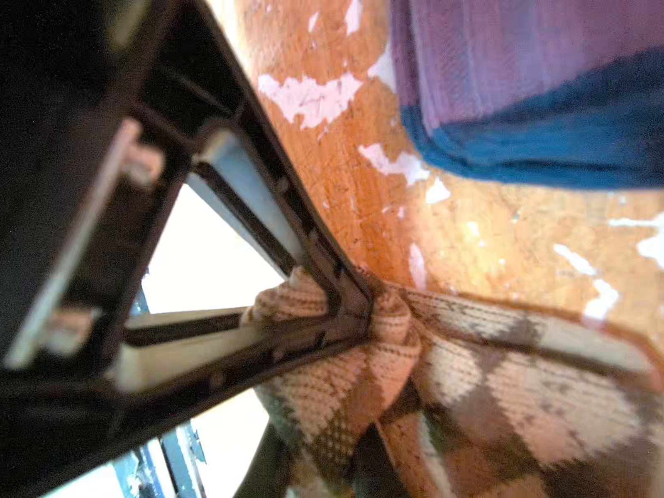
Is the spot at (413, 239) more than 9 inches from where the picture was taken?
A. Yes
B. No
B. No
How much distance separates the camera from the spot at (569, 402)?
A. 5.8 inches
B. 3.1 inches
B. 3.1 inches
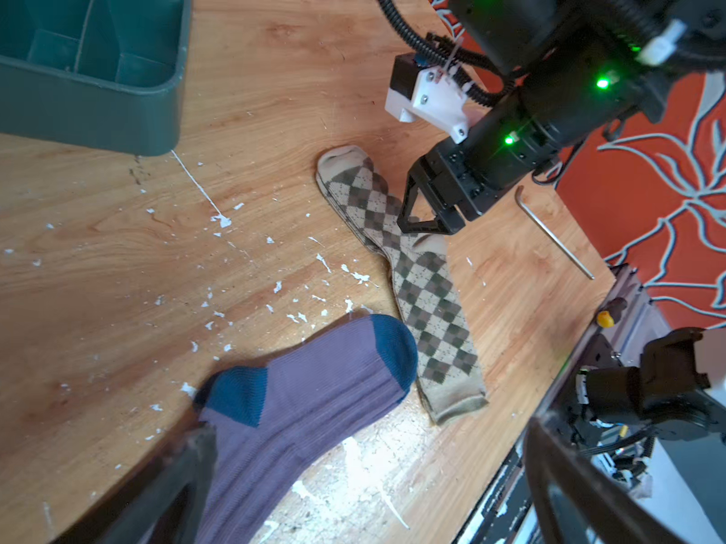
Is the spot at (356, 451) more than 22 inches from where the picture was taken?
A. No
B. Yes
A. No
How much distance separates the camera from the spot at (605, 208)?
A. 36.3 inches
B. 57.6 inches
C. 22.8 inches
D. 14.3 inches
C. 22.8 inches
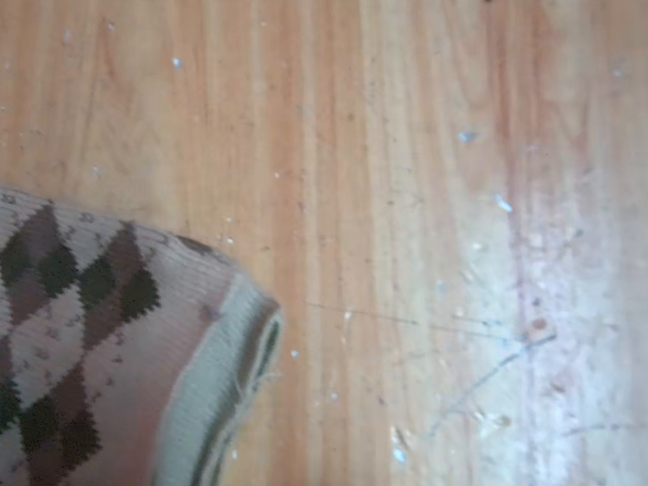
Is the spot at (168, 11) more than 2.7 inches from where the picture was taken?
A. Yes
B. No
A. Yes
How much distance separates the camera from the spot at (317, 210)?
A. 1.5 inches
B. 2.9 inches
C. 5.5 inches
C. 5.5 inches
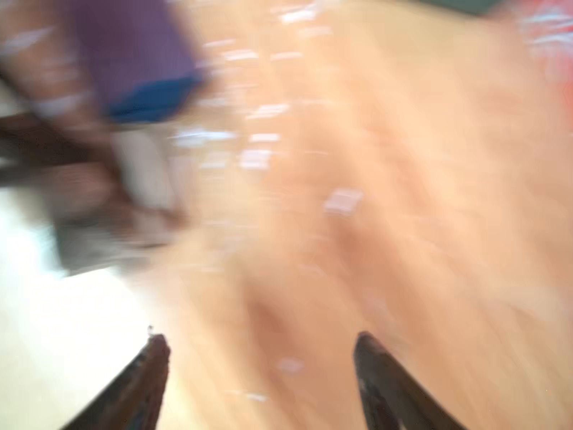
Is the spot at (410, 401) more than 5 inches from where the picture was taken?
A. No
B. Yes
A. No
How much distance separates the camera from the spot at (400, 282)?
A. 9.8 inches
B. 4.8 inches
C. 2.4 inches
A. 9.8 inches
